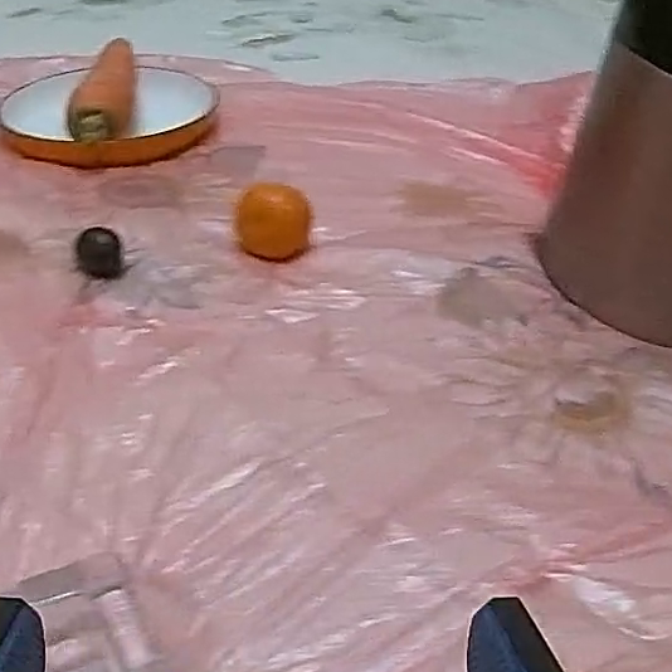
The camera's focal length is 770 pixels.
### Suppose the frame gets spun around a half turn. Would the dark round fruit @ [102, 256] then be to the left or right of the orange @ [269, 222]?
right

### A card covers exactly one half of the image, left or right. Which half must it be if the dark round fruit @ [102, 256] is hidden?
left

